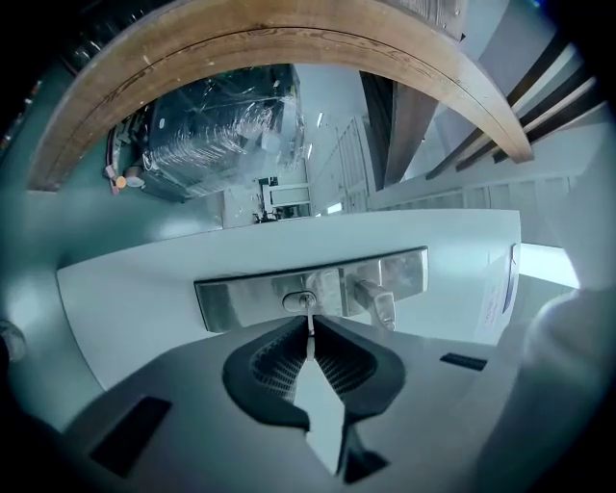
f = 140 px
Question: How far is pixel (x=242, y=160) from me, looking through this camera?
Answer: 70.1 centimeters

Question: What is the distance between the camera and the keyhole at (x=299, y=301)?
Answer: 16.3 centimeters

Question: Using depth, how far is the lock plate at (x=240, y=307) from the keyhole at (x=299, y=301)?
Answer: 7.2 centimeters

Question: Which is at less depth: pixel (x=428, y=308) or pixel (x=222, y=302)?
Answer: pixel (x=222, y=302)

